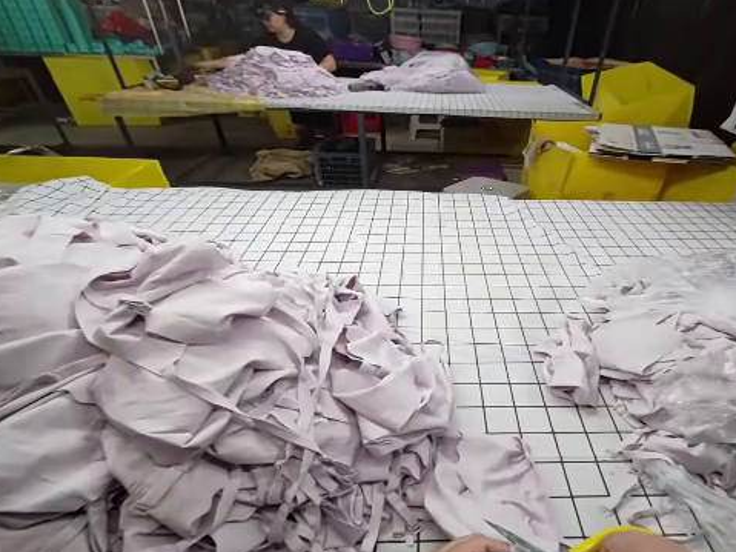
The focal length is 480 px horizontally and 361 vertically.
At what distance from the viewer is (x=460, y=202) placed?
1.20m

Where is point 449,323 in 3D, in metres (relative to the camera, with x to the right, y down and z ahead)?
(0.130, 0.098, 0.734)

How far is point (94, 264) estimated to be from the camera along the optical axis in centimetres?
49.5

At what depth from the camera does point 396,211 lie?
3.777 ft

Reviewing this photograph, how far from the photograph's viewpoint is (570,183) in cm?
181.1

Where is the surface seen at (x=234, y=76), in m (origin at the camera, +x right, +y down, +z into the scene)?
(-0.648, -1.347, 2.745)

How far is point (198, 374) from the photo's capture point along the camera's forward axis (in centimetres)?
39.8

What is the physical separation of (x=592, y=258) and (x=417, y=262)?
1.137ft

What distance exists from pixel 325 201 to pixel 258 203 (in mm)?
152

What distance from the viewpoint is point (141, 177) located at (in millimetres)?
1595

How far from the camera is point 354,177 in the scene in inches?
110.67

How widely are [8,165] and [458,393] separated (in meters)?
1.69

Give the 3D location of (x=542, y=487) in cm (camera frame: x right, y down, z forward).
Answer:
(17.7, 28.6, 44.8)

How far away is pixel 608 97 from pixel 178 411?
2599 mm

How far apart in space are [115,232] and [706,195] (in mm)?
1871

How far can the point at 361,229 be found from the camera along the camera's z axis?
1.07 m

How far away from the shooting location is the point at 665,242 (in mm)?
984

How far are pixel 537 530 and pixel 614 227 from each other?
0.91 meters
